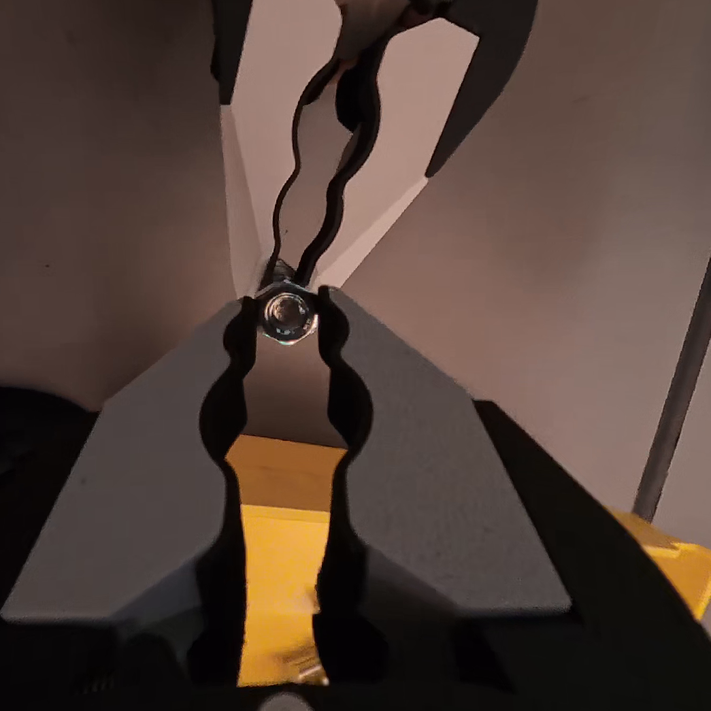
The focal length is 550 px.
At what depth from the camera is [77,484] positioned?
76 millimetres

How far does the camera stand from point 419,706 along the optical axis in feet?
0.175

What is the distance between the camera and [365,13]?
172 mm

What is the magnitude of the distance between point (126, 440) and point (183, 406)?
0.011 m

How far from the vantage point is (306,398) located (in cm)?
30.5

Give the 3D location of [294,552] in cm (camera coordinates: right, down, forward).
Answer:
(-3.9, 11.7, 32.7)

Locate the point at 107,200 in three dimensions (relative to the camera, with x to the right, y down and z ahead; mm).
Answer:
(-114, -71, 237)

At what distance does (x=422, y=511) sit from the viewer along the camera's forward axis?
78 mm

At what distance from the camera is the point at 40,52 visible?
212 millimetres

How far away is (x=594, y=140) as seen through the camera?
1.089 ft

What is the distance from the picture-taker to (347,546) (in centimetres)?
7.3

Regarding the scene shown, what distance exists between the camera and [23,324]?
23.7 centimetres

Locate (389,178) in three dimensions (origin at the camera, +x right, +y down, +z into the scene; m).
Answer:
(0.009, -0.053, 0.166)
